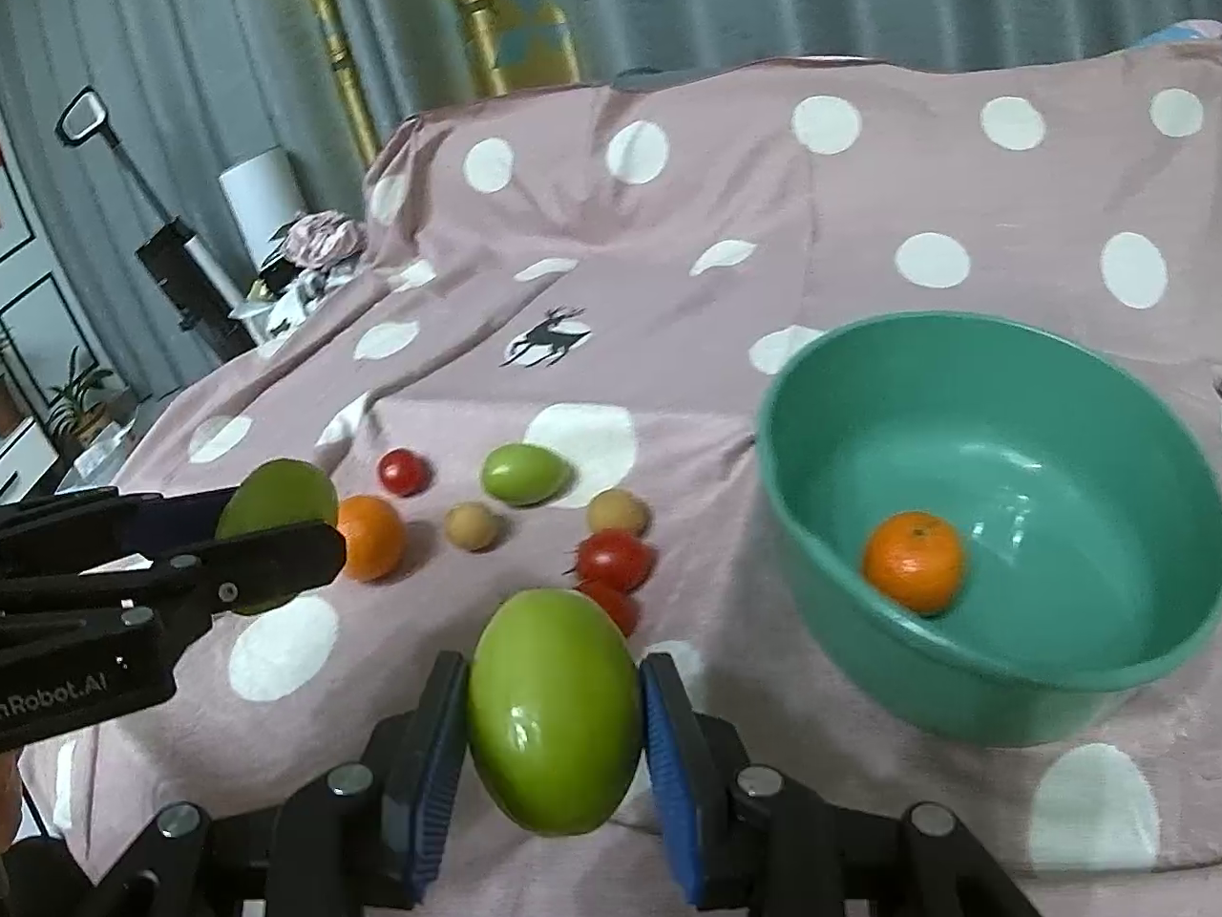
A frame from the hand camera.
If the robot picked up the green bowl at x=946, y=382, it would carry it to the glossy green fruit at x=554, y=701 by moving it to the left in the frame.
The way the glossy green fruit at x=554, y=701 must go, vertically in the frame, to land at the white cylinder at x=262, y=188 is up.
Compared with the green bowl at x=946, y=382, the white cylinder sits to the left in the photo.
